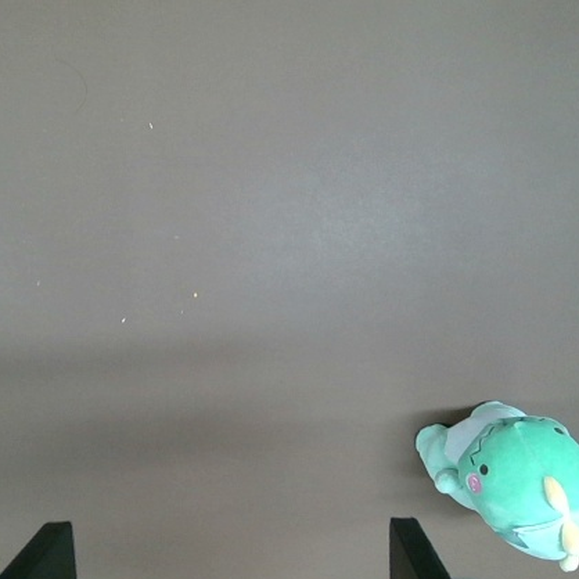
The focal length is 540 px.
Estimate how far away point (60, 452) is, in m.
0.589
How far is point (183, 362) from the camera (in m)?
0.575
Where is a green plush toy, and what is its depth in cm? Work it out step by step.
Location: (515, 467)
Edge pixels: (483, 519), (556, 423)
Size in the image = √((556 − 483)² + (519 − 423)²) = 121 px
Real size ≈ 9.8 cm
Depth = focal length × real size / size in the image = 540 × 9.8 / 121 = 43.7 cm
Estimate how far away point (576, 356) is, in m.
0.566
